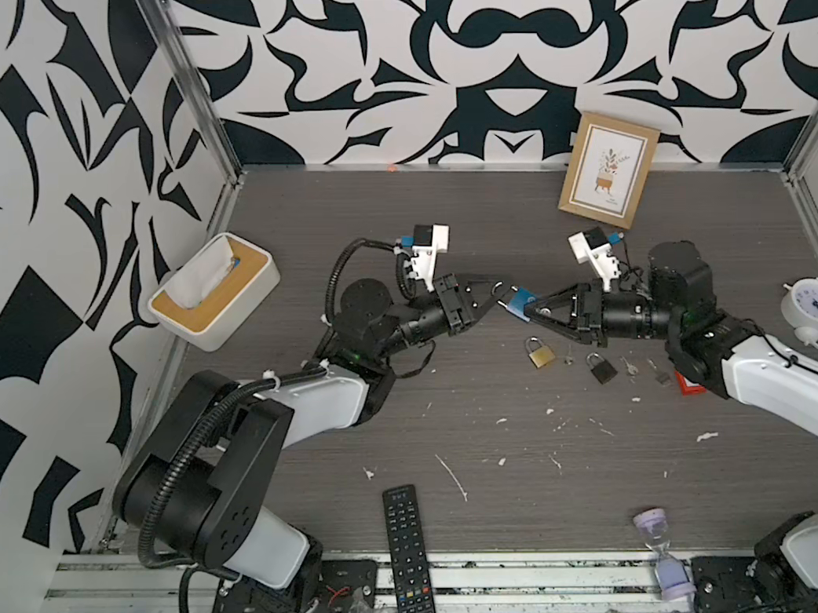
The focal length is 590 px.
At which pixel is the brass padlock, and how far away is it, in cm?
(542, 356), 97.5 cm
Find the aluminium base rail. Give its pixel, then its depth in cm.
(541, 589), 77.0 cm
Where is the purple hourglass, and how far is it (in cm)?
(671, 568), 75.6 cm
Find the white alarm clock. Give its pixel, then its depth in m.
(815, 309), 1.001 m
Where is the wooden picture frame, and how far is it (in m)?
(609, 166), 1.117 m
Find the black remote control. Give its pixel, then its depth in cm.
(413, 585), 74.8 cm
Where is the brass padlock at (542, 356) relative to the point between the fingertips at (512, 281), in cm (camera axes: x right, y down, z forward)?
5.8, 14.0, 19.5
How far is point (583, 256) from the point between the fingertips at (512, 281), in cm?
9.8
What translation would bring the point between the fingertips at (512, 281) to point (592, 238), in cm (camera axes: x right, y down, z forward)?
10.4, -5.6, -0.3
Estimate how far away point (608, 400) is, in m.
0.93
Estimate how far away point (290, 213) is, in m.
1.20
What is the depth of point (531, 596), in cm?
76.0
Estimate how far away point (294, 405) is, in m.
0.52
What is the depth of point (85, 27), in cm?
83.4
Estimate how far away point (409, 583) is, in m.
0.75
